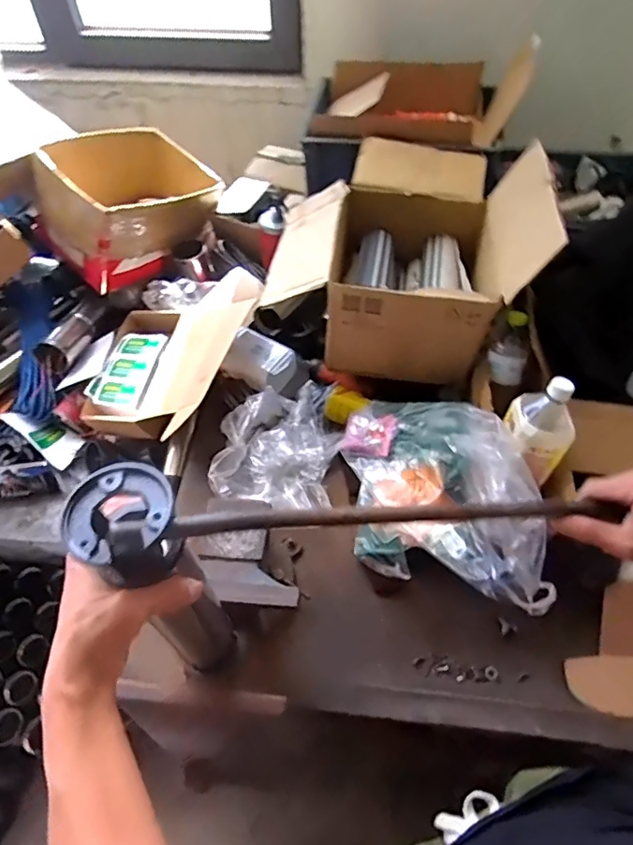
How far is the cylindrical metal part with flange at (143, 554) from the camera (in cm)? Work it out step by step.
Opposite edges: (108, 465), (198, 671)
Physical size ≈ 20.2 cm
Apparent size = √((198 − 108)² + (671 − 465)²) = 225 px
Focal length ≈ 530 px
Depth = focal length × physical size ÷ apparent size = 530 × 20.2 ÷ 225 = 47.6 cm
